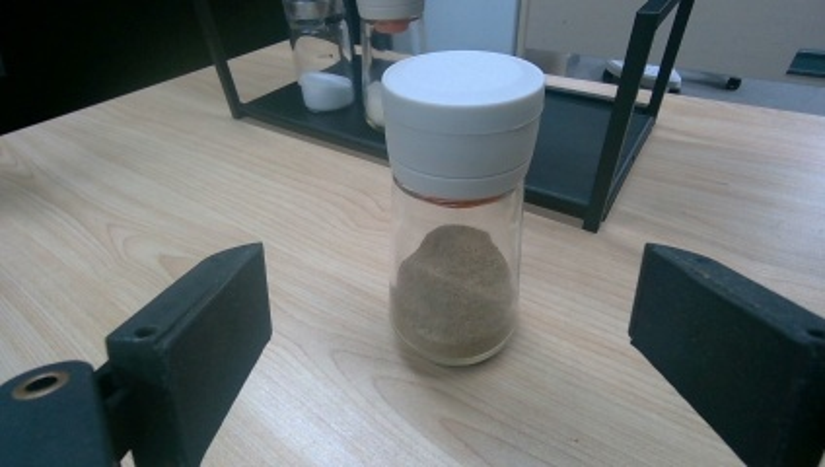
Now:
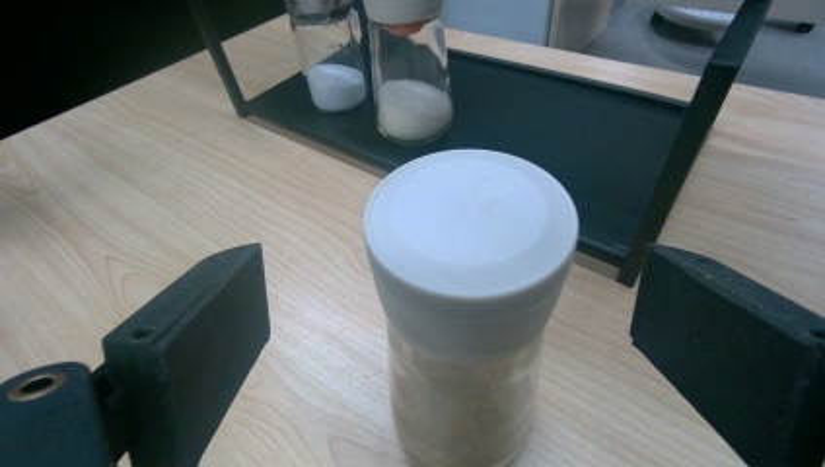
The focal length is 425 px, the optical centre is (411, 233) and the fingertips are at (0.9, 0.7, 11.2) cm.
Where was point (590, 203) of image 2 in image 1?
[553, 171]
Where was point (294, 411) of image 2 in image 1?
[297, 332]
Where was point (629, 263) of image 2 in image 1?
[589, 213]
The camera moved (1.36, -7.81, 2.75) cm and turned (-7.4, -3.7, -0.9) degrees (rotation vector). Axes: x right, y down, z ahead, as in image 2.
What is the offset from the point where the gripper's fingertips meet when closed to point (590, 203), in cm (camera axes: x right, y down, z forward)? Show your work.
Match in image 1: (553, 171)
Lens distortion: small
Without the rotation = (553, 171) rotated by (7.4, 3.7, 0.9) degrees = (590, 114)
Parallax in y = 114 - 203 = -89 px
Pixels from centre = 114 - 233 = -119 px
Depth = (focal length * move down - pixels from centre * move ahead) / parallax = (425 * (-7.81) - (-119) * 2.75) / (-89) = (-3319.25 - (-327.25)) / (-89) = -2992 / (-89) = 33.6 cm
Right of the camera = (x - centre x) * depth / focal length = (590 - 411) * 33.6 / 425 = 14.2 cm
Down from the camera = (y - centre y) * depth / focal length = (203 - 233) * 33.6 / 425 = -2.4 cm
From the fingertips = (right, down, depth) - fingertips = (14.2, -2.4, 33.6) - (0.9, 0.7, 11.2) = (13.3, -3.1, 22.4) cm
Between the fingers? no
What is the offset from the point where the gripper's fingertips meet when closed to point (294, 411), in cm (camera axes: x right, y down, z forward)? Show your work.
Match in image 1: (297, 332)
Lens distortion: small
Without the rotation = (297, 332) rotated by (7.4, 3.7, 0.9) degrees = (327, 273)
Parallax in y = 273 - 411 = -138 px
Pixels from centre = 273 - 233 = 40 px
Depth = (focal length * move down - pixels from centre * move ahead) / parallax = (425 * (-7.81) - 40 * 2.75) / (-138) = (-3319.25 - 110) / (-138) = -3429.25 / (-138) = 24.8 cm
Right of the camera = (x - centre x) * depth / focal length = (294 - 411) * 24.8 / 425 = -6.8 cm
Down from the camera = (y - centre y) * depth / focal length = (411 - 233) * 24.8 / 425 = 10.4 cm
From the fingertips = (right, down, depth) - fingertips = (-6.8, 10.4, 24.8) - (0.9, 0.7, 11.2) = (-7.7, 9.7, 13.6) cm
Between the fingers? no
